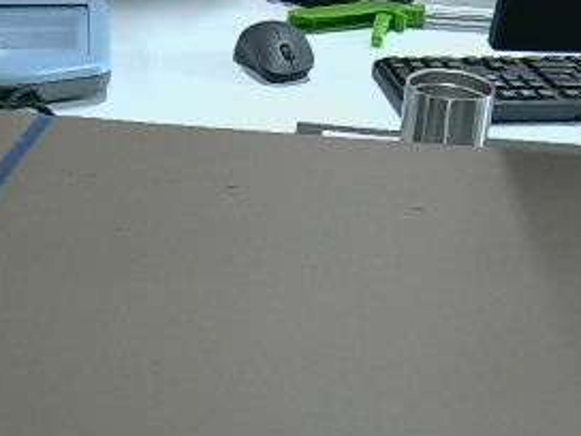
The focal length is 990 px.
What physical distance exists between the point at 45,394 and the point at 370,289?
0.156 meters

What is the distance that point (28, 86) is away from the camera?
0.876m

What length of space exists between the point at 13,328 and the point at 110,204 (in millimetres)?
118

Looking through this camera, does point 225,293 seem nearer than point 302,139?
Yes

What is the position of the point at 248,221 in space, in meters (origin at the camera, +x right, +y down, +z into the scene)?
(-0.021, 0.002, 0.505)

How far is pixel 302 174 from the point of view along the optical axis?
0.558 metres

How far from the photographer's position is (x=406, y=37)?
111.8cm

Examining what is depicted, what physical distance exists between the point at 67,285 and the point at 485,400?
0.624 feet

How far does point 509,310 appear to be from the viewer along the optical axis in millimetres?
439

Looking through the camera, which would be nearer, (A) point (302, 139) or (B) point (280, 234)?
(B) point (280, 234)

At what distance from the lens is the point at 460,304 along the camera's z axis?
443 millimetres

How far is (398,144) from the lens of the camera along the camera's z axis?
1.966ft

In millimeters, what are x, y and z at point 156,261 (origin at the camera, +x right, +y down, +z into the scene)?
(-62, 21, 463)

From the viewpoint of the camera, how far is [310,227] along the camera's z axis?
50.1 cm

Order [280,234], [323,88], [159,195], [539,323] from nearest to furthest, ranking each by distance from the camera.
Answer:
[539,323] → [280,234] → [159,195] → [323,88]

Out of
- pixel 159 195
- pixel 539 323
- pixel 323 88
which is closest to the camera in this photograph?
pixel 539 323

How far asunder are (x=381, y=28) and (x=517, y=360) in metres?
0.753

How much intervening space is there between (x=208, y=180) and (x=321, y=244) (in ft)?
0.293

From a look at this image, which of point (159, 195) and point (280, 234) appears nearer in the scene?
point (280, 234)

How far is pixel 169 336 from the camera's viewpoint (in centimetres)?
40.9

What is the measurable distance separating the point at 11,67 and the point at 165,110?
0.450 feet

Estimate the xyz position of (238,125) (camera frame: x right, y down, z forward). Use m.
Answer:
(-0.046, -0.081, 0.884)

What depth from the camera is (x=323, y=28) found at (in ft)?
3.716
